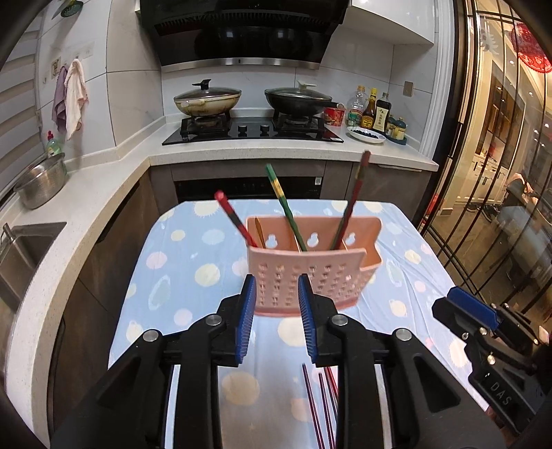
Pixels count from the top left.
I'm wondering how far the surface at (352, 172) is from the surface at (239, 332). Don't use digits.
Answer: eighty-five centimetres
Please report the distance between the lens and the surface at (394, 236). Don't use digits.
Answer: forty-seven centimetres
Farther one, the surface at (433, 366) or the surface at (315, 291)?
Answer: the surface at (315, 291)
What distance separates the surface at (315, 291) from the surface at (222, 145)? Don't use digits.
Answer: sixty-two centimetres
